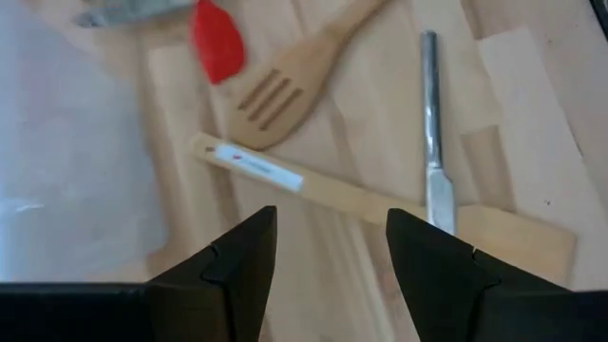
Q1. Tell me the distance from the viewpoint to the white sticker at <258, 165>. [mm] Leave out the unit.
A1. 249

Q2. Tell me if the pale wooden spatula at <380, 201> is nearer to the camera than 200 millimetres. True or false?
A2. False

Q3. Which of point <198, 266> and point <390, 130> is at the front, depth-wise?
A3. point <198, 266>

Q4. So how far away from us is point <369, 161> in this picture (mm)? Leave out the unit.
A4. 250

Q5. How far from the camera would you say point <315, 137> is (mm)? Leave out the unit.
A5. 255

